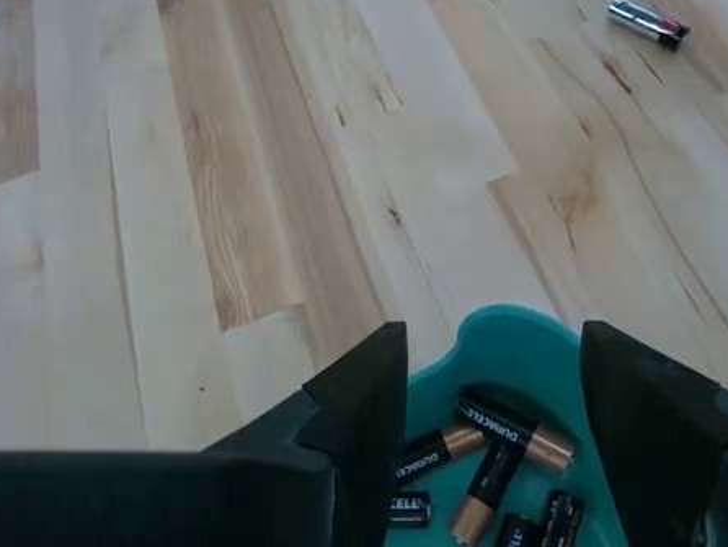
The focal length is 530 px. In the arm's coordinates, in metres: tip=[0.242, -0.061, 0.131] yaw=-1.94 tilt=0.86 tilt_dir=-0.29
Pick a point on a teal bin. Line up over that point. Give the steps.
Teal bin: pixel (506, 333)
Spot straight below the gripper: (492, 442)
Offset right in the image: about 0.005 m
Offset up in the image: about 0.028 m
Image right, in the arm's axes = (cos(yaw), sin(yaw)) = (cos(-1.94), sin(-1.94)) = (-0.361, -0.933)
Image up, in the arm's axes = (-sin(yaw), cos(yaw)) = (0.933, -0.361)
Move = offset right * image right + offset up * image up = 0.005 * (-0.361, -0.933) + 0.028 * (0.933, -0.361) = (0.024, -0.015) m
New position = tip + move = (0.242, -0.061) + (0.024, -0.015) = (0.266, -0.076) m
Distance to move = sqrt(0.024^2 + (-0.015)^2) = 0.028 m
Lined up already (within 0.02 m)? 0.028 >= 0.02, so no
